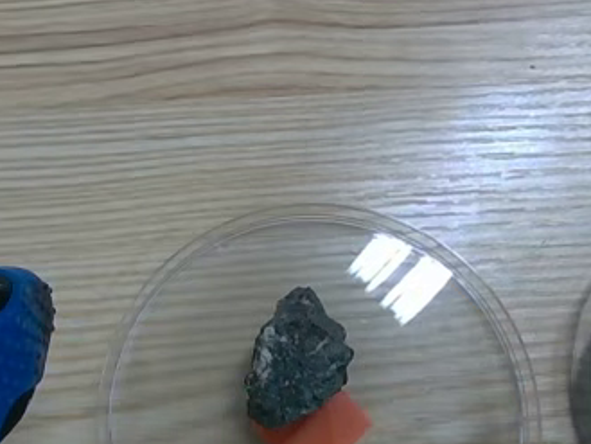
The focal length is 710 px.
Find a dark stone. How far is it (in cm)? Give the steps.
Position in the image: (304, 355)
Edges: (248, 396), (336, 323)
Size in pixels = sqrt((336 - 248)**2 + (396 - 323)**2) = 114 px
Real size ~ 2.5 cm
Depth = focal length * real size / size in pixels = 710 * 2.5 / 114 = 15.6 cm
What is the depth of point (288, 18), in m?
0.184
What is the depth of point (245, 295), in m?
0.169
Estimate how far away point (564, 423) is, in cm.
16.1
